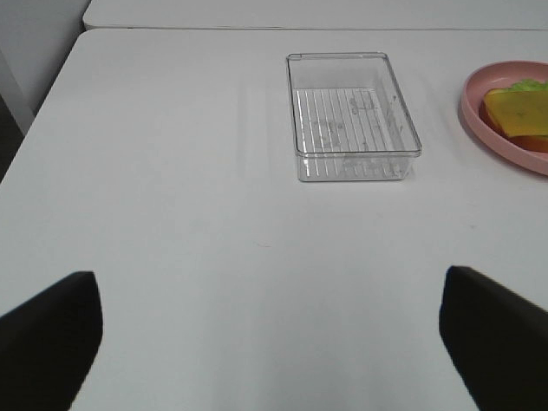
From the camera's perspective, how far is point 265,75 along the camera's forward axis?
0.603 meters

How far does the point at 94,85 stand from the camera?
0.578 metres

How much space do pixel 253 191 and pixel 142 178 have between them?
12.5 cm

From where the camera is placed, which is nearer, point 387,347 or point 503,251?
point 387,347

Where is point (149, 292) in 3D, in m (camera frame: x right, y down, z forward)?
(-0.111, 0.078, 0.388)

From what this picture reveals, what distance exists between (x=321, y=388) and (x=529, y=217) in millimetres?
288

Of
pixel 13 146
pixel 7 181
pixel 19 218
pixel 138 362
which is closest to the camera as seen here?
pixel 138 362

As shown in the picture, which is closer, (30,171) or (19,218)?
(19,218)

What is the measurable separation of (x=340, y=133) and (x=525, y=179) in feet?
0.699

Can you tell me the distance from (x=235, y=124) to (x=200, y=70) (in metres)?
0.128

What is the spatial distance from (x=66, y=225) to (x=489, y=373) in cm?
41.8

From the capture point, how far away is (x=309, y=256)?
417 mm

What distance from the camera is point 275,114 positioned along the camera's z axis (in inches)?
21.69

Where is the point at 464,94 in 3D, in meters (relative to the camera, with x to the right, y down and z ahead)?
(0.241, -0.140, 0.543)

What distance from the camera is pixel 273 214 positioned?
44.8 centimetres

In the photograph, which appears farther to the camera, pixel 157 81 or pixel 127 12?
pixel 127 12

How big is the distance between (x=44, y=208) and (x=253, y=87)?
302 mm

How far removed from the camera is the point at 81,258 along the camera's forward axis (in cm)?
40.8

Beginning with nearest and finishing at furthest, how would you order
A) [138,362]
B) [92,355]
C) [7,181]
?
[92,355]
[138,362]
[7,181]

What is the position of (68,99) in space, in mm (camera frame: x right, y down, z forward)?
(-270, -139, 558)

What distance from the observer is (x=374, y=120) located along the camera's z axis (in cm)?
54.6

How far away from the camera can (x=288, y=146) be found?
51.3 centimetres

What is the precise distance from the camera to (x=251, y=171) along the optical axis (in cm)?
48.6
